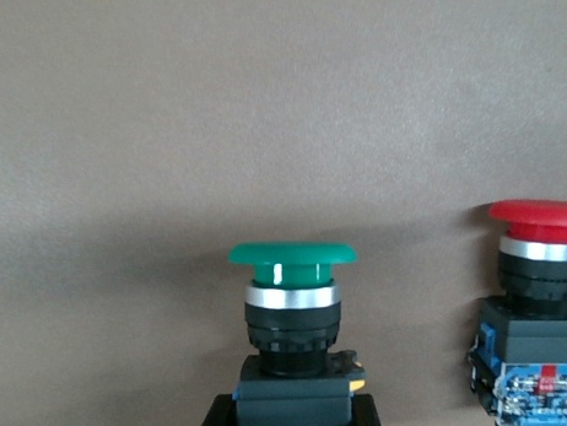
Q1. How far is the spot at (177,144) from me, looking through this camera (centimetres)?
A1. approx. 17.8 centimetres

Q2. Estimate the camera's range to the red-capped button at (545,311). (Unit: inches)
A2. approx. 5.9 inches

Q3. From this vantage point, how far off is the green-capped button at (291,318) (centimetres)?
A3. approx. 13.7 centimetres

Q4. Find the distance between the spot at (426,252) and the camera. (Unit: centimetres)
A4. approx. 17.5 centimetres

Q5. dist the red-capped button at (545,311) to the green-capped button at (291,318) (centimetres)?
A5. approx. 8.6 centimetres

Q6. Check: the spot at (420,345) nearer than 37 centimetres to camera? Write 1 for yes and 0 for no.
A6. 1

